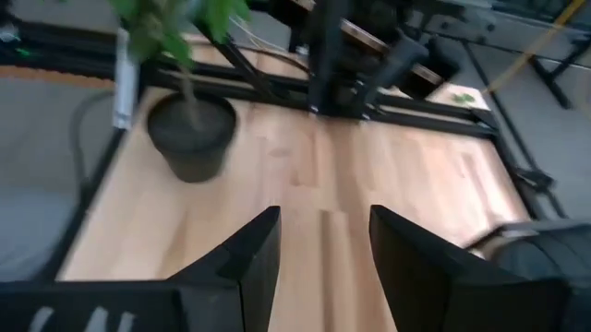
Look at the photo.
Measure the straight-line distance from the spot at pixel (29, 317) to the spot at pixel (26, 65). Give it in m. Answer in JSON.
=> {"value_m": 0.706}
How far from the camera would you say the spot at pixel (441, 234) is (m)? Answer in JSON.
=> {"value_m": 0.501}
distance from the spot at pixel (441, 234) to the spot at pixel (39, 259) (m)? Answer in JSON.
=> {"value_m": 0.573}
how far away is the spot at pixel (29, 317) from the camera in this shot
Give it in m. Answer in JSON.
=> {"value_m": 0.036}
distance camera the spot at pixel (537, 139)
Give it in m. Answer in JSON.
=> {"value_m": 2.174}
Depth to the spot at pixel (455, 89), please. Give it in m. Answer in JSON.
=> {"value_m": 0.759}
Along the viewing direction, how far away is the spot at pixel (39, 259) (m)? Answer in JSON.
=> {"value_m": 0.358}
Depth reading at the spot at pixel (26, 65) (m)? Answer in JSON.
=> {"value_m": 0.530}
